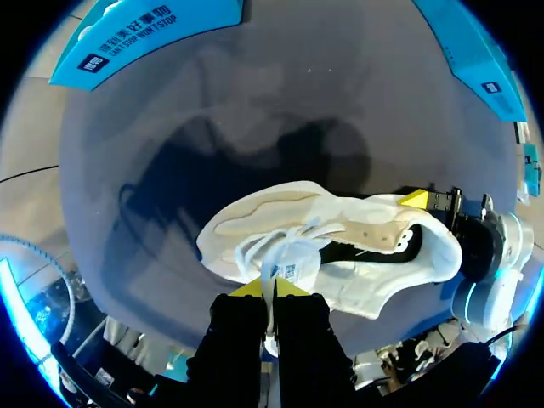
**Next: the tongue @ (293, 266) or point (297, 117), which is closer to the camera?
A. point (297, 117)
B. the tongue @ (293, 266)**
B

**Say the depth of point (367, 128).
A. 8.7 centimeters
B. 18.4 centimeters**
B

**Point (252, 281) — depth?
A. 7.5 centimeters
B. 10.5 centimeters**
B

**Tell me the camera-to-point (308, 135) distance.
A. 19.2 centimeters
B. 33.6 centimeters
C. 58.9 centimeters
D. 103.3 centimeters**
A

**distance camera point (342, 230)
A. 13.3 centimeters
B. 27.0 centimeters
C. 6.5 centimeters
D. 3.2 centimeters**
A

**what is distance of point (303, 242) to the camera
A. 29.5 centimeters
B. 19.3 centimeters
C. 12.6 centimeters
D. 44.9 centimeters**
C

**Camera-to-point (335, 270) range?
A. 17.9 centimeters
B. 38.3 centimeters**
A

